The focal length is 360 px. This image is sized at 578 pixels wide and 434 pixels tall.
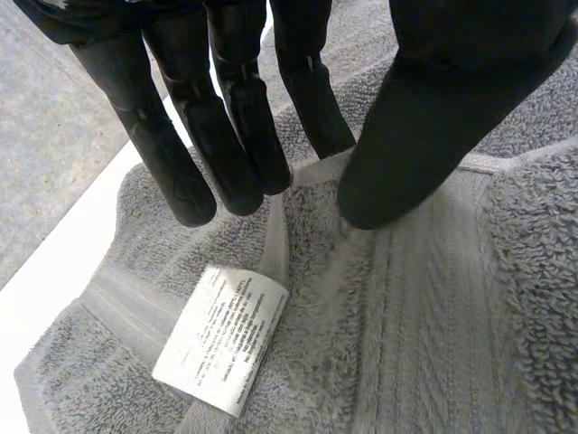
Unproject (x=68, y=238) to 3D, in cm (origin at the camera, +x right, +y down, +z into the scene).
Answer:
(-30.4, 2.5, 48.2)

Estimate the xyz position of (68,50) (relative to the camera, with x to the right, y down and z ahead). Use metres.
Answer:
(-0.333, -0.255, 0.528)

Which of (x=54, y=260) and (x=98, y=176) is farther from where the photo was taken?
(x=98, y=176)

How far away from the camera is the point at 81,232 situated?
1.538 feet

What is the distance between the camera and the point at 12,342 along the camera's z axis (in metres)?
0.372

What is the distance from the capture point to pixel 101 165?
57.2 cm

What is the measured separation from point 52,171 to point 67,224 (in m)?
0.087

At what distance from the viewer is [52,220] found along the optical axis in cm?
53.4

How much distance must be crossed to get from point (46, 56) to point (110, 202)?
9.45 inches

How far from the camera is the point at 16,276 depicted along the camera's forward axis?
488 mm

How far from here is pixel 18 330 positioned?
0.385 m

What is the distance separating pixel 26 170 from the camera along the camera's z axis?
1.669 ft

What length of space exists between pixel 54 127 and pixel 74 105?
45 millimetres

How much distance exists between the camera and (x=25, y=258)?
515mm

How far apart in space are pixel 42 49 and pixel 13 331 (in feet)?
1.285
